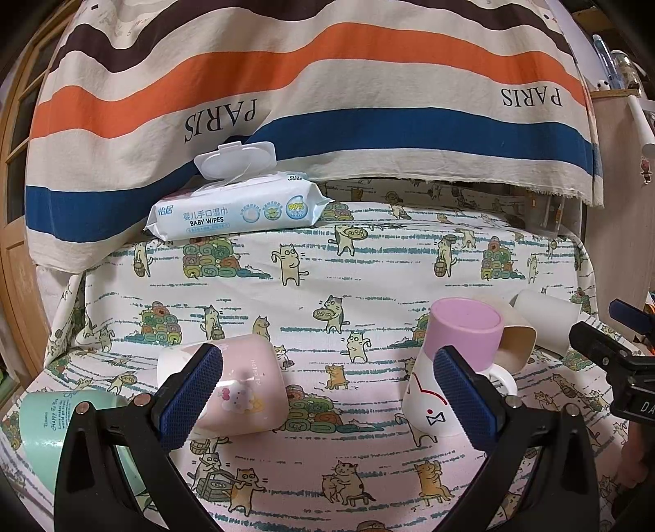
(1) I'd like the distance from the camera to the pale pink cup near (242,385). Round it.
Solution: Approximately 15 cm.
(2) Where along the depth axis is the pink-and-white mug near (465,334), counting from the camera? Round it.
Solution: Approximately 15 cm.
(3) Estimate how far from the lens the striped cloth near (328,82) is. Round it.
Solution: Approximately 26 cm.
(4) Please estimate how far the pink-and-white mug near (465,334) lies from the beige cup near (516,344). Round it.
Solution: Approximately 18 cm.
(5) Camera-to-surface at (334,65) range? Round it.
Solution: Approximately 25 cm.
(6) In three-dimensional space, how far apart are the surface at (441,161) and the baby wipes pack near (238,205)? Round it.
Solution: Approximately 28 cm.
